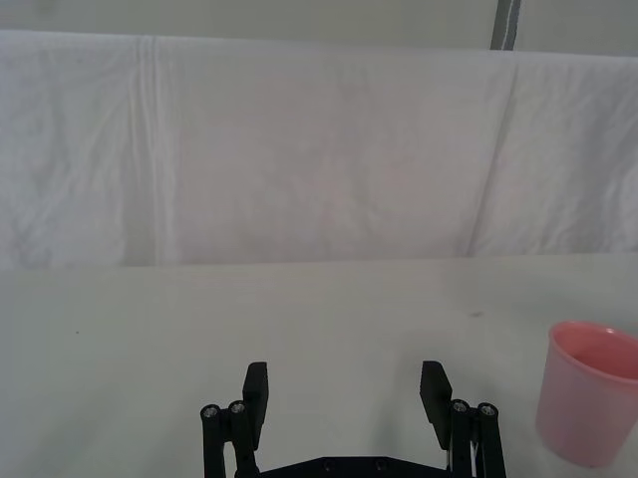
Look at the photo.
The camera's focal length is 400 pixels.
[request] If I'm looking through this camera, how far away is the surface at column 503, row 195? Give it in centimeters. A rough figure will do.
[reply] Its depth is about 63 centimeters.
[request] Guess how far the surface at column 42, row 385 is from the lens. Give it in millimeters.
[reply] It's about 352 millimeters away.
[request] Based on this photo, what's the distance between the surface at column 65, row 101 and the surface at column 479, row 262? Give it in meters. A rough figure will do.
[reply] 0.62 meters
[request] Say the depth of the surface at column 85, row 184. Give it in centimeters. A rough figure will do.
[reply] Looks like 54 centimeters.
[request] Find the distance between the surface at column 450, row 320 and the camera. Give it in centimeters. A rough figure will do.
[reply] 46 centimeters, roughly.
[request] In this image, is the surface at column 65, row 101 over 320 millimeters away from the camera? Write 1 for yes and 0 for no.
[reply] 1
